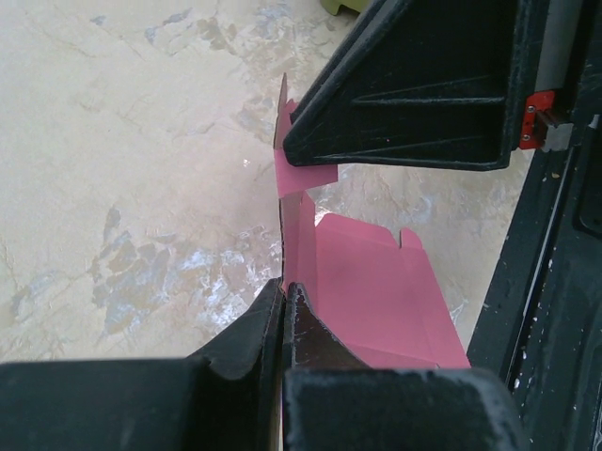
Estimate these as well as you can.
depth diff the surface at (520, 197) - the surface at (425, 333) = 73mm
the surface at (447, 123) depth (from camera) = 127mm
camera range to the surface at (372, 230) = 337mm
measured depth of the surface at (568, 240) = 338mm
line length the surface at (425, 333) to the surface at (447, 123) = 204mm
depth of the surface at (213, 380) = 41mm
3D distance between the surface at (533, 290) and the surface at (520, 197) = 94mm
